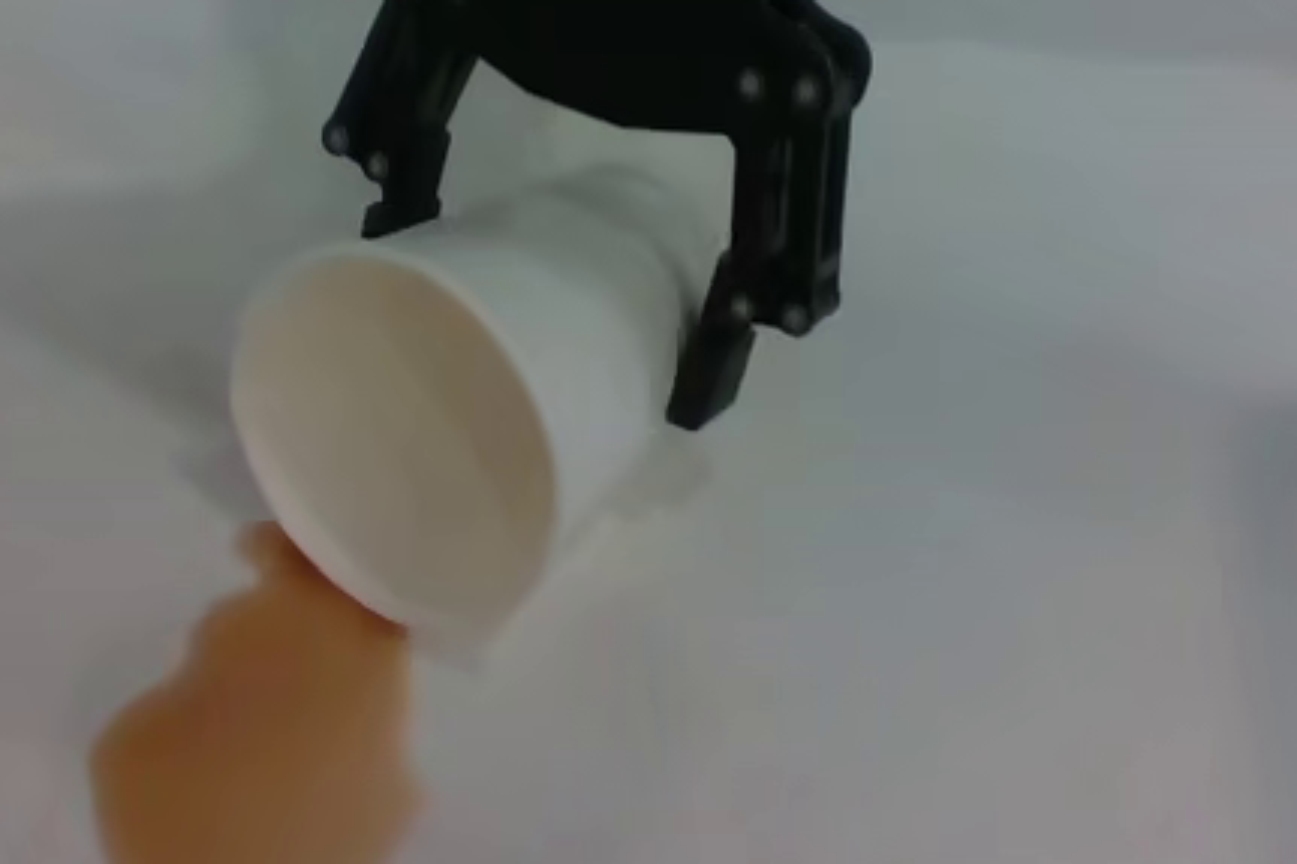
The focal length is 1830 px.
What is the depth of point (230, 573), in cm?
33.6
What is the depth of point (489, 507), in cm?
31.2
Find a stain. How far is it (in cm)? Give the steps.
Position in the image: (257, 778)
Opposite edges: (160, 683), (393, 850)
Span in the image = √((393 - 160)² + (850 - 683)²) = 287 px
Actual span ≈ 5.0 cm
Depth = focal length · actual span / span in the image = 1830 · 5.0 / 287 = 31.9 cm
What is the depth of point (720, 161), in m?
0.46
